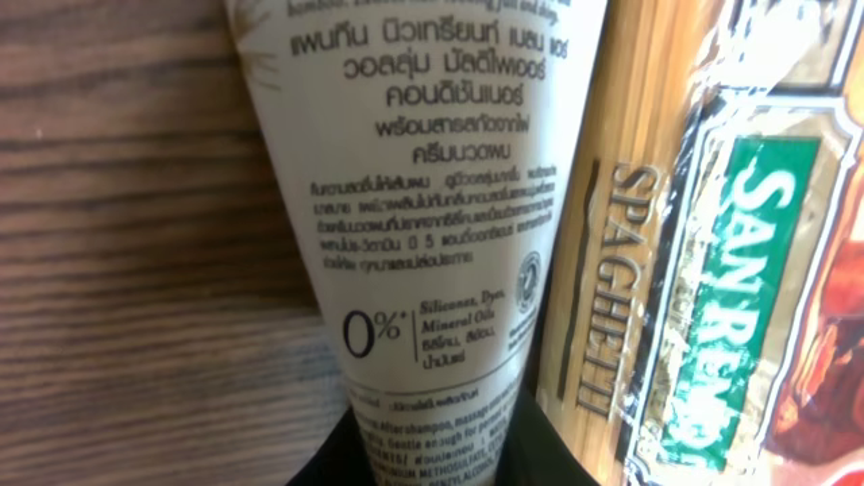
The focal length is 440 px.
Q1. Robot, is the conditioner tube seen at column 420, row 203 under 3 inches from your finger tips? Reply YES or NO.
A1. YES

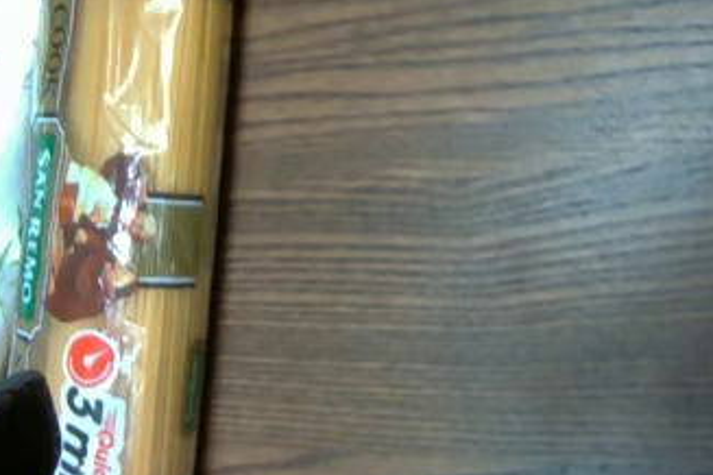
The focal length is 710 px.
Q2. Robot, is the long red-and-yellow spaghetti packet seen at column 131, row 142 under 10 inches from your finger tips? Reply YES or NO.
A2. YES

